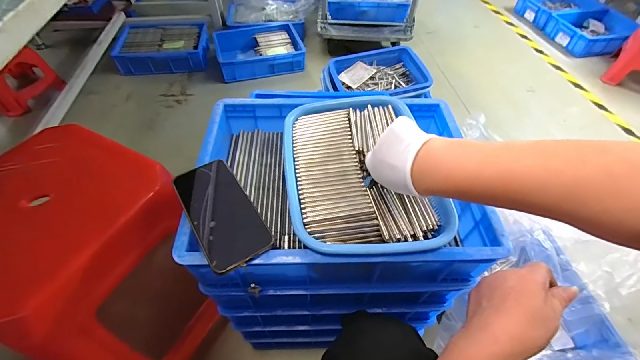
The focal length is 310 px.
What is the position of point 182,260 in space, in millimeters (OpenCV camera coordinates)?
(-157, 92, 351)

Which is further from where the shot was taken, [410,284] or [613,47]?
[613,47]

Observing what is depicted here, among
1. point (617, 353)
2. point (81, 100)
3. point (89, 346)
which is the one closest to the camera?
point (89, 346)

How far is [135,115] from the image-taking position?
1271 millimetres

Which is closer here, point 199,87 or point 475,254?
point 475,254

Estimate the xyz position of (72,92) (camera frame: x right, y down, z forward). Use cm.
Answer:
(-103.7, -36.8, 128.6)

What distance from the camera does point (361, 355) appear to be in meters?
0.370

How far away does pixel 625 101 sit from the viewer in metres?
1.316

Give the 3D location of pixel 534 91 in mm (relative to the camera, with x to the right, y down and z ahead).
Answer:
(1023, -425, 1467)

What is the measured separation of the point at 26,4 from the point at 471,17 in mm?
2175

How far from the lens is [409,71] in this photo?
42.41 inches

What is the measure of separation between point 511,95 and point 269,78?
3.772ft

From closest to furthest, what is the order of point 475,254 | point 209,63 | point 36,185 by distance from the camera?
point 475,254, point 36,185, point 209,63

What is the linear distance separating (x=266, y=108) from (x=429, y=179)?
32.9 cm

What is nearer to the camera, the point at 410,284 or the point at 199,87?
the point at 410,284

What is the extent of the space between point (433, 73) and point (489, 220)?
1.290 metres

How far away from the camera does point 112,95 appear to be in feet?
4.412

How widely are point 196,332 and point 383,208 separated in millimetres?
522

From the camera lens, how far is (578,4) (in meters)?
1.795

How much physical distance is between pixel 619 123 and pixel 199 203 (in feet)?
5.474

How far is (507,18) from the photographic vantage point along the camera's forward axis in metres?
1.824

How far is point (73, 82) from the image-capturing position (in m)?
1.362

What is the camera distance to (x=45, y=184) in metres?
0.479
